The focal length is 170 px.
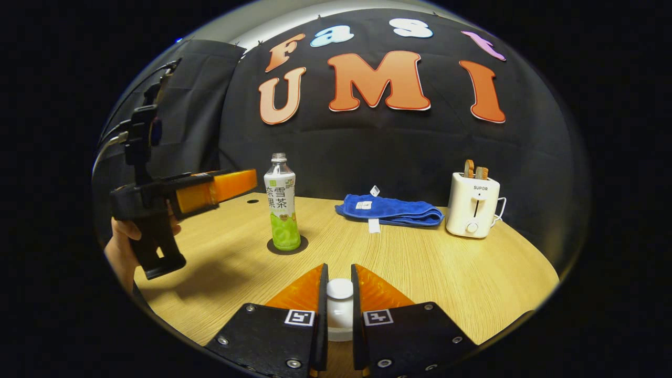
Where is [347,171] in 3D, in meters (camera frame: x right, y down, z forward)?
(0.040, -0.094, 0.634)

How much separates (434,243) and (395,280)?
0.527 ft

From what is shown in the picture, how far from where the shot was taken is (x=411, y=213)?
431 mm

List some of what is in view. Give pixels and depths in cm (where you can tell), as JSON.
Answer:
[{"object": "teacup lid", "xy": [339, 291]}, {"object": "white toaster", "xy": [472, 207], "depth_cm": 28.7}, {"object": "folded blue towel", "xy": [391, 210], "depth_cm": 47.4}, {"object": "wooden table", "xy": [446, 273], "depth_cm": 21.0}, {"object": "bottle", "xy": [280, 210], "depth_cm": 29.6}]

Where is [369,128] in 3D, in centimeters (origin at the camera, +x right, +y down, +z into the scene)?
(11.3, -25.9, 54.6)

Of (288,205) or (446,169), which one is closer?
(288,205)

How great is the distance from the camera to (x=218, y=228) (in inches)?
15.82

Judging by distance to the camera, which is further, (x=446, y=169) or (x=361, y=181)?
(x=361, y=181)

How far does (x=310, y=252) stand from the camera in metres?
0.315

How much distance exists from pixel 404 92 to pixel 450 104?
6.57 inches

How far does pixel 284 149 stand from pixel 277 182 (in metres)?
0.496

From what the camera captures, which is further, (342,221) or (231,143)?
(231,143)

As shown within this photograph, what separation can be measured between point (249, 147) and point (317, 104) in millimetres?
459

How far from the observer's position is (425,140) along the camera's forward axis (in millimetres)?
477

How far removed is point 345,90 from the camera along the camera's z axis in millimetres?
529

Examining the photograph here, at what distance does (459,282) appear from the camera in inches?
7.06

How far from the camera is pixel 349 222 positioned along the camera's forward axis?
46.9 cm

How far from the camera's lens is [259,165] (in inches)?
30.89
